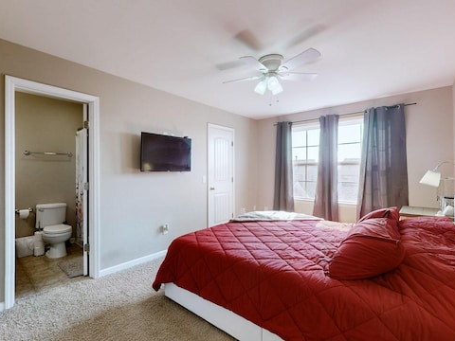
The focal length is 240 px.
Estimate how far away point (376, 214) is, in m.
2.04
